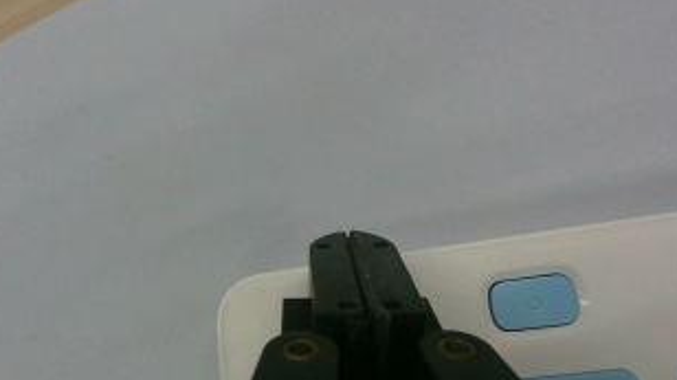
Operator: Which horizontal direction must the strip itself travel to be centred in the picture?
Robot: Left
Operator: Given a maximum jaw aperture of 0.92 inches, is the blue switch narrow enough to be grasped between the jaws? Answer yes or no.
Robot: Yes
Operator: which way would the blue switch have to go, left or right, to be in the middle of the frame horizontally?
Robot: Left
